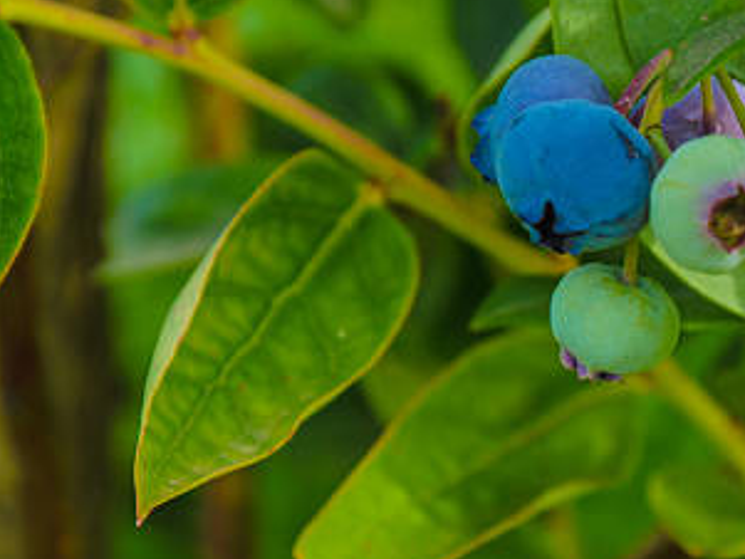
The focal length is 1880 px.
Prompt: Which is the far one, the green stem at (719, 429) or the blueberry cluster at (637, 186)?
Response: The green stem.

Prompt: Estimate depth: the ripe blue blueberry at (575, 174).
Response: About 15.0 centimetres.

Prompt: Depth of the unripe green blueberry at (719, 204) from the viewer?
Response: About 14.5 centimetres.

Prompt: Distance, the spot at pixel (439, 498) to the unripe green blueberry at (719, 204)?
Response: About 7.3 centimetres.

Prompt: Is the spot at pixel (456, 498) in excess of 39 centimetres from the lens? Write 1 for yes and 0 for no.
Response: 0

